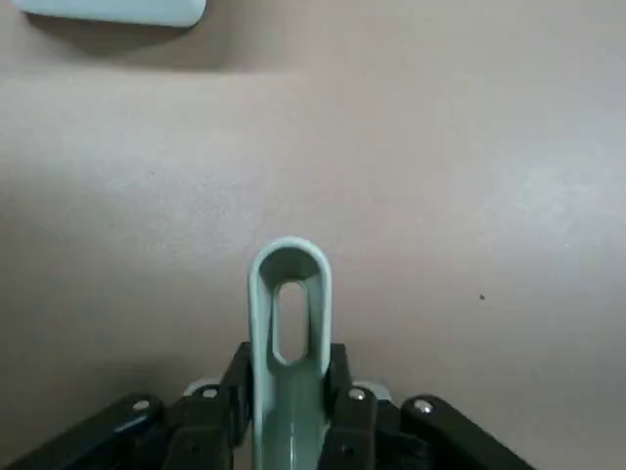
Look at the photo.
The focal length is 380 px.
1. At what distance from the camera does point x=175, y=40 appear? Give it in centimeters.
about 28.2 cm
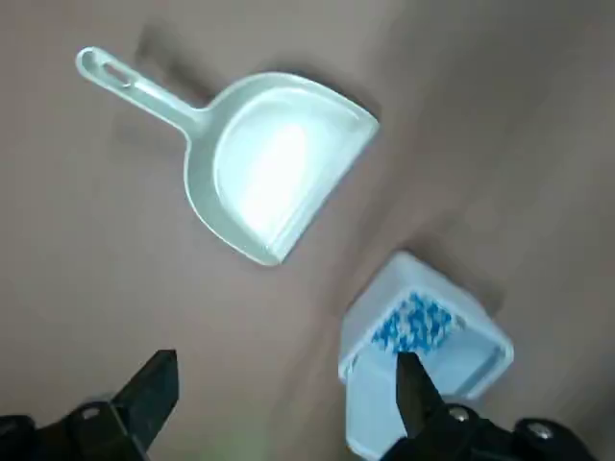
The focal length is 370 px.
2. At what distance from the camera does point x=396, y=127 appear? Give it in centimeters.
about 44.6 cm
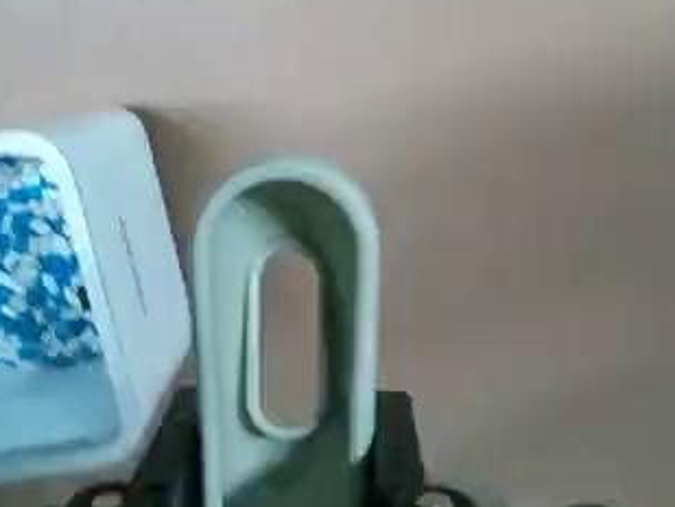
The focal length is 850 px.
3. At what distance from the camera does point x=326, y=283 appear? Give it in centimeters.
about 15.8 cm
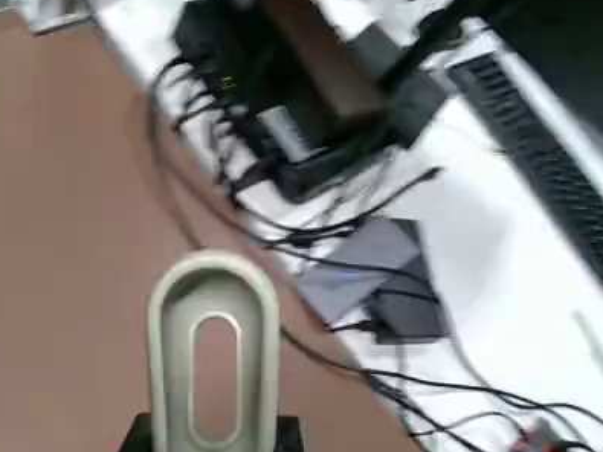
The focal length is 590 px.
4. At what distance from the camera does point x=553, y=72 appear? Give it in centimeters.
about 79.6 cm
